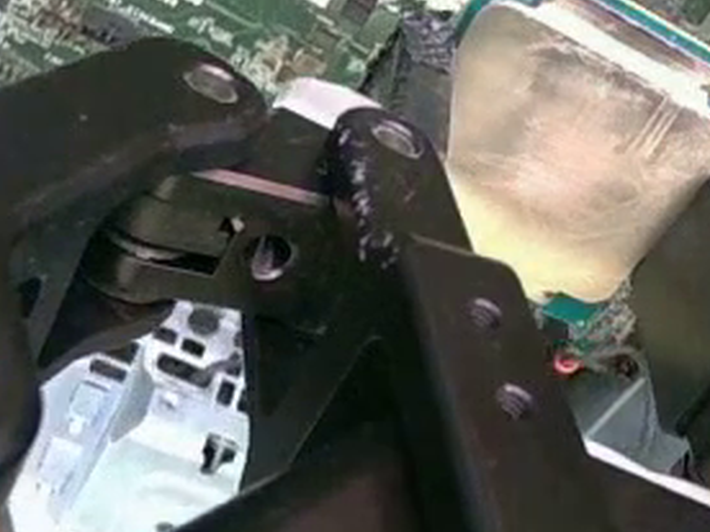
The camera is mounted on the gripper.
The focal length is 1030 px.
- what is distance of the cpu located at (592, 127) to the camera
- Depth: 14.0 cm.
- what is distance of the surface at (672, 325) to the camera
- Depth: 13.8 cm.
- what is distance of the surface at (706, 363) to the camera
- Depth: 12.7 cm.
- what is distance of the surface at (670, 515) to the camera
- Depth: 8.5 cm.
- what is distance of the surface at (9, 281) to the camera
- Depth: 7.5 cm.
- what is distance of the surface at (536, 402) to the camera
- Depth: 8.0 cm.
